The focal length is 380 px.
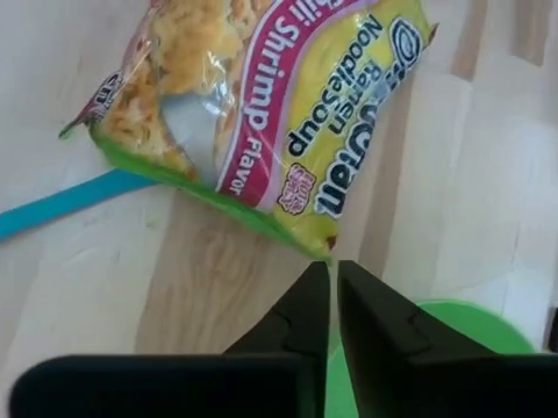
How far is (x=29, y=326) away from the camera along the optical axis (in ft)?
0.499

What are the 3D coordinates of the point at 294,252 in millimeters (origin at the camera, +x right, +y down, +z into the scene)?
(8, 20, 176)

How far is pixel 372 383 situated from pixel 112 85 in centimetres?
12.6

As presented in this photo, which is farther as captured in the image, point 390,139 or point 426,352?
point 390,139

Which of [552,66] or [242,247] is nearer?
[242,247]

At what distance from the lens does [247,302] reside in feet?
0.558

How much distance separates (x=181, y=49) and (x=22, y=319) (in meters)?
0.121

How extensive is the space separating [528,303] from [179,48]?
0.712 ft

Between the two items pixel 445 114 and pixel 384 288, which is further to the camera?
pixel 445 114

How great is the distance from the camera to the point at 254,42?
0.425 feet

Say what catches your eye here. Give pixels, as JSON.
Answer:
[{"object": "green bowl", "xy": [479, 325]}]

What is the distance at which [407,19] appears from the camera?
162 millimetres

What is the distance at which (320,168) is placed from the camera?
5.60 inches

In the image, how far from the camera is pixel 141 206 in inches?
6.42

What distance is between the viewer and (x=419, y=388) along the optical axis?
5.1 cm

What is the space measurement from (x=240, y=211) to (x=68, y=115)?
3.30 inches

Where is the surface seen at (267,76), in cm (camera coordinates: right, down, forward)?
(-0.4, -4.6, 13.1)

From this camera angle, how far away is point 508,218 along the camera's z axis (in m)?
0.202
